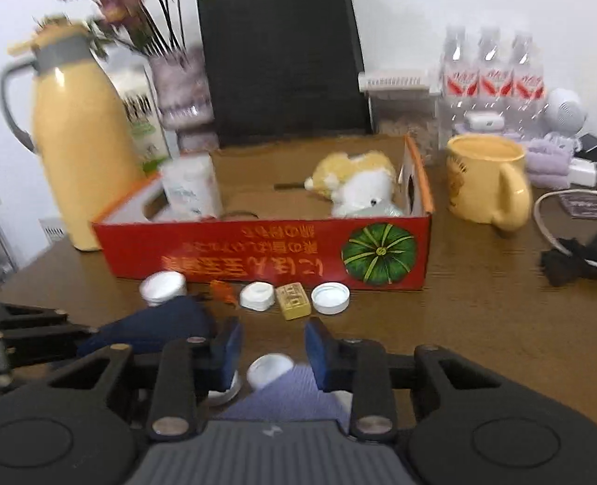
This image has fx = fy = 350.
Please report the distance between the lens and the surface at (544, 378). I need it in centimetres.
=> 17.6 cm
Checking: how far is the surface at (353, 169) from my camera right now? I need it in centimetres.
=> 39.1 cm
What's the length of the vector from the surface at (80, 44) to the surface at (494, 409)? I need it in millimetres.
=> 511 mm
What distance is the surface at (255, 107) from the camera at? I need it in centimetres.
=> 53.1 cm
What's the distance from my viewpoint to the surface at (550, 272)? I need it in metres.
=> 0.250 m
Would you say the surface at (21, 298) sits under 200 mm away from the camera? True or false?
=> false
